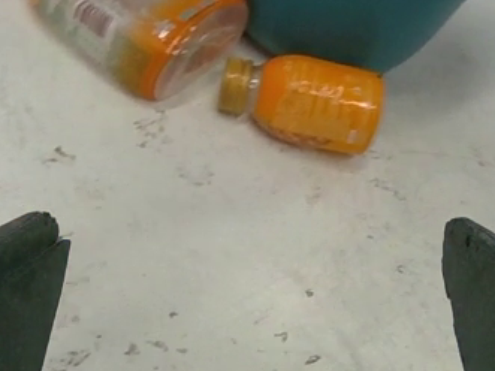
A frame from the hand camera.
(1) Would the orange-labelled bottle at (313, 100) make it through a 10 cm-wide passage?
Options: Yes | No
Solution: Yes
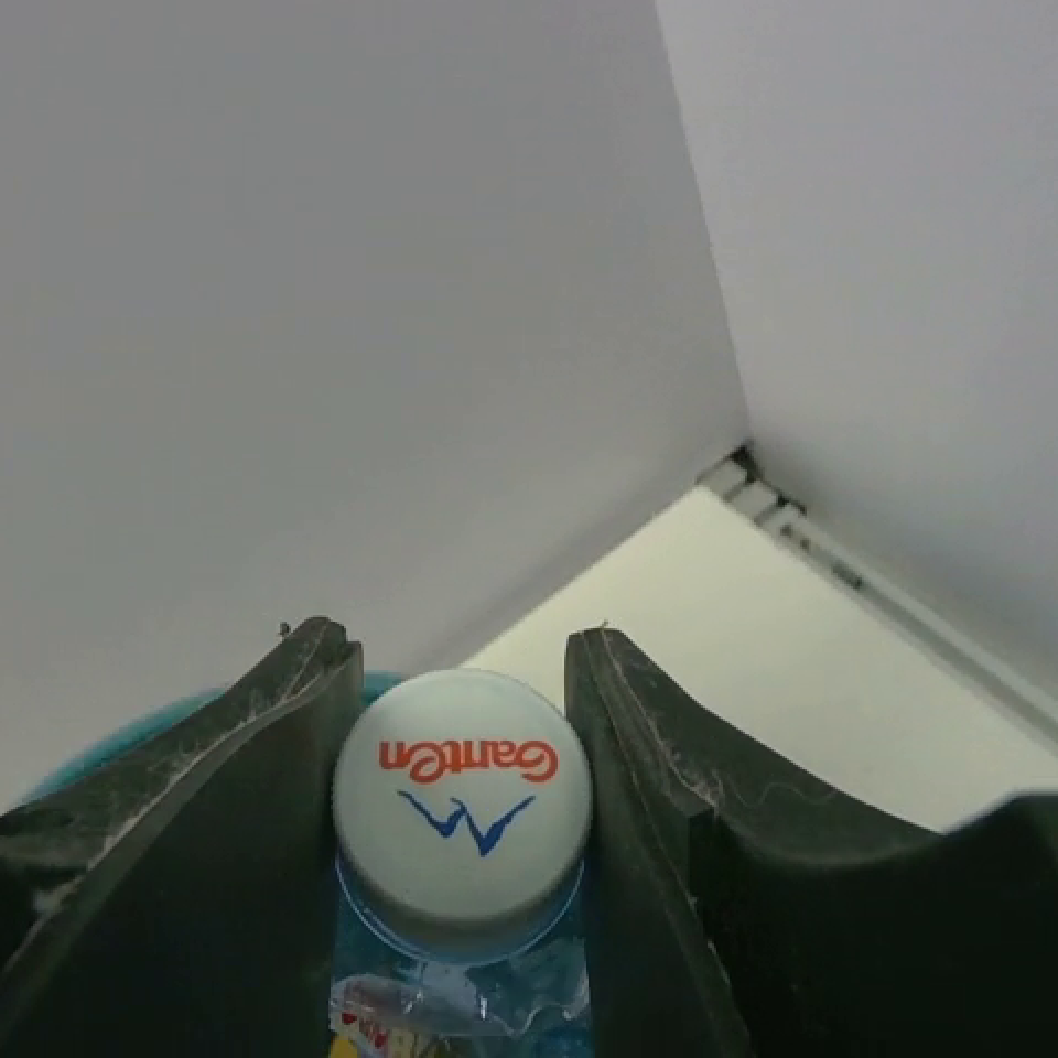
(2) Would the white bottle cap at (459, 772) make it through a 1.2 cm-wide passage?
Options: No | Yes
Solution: No
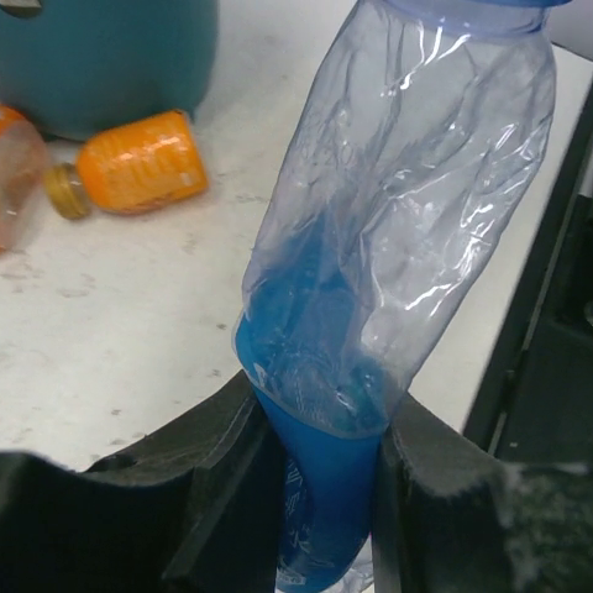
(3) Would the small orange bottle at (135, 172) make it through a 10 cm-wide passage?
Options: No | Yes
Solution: Yes
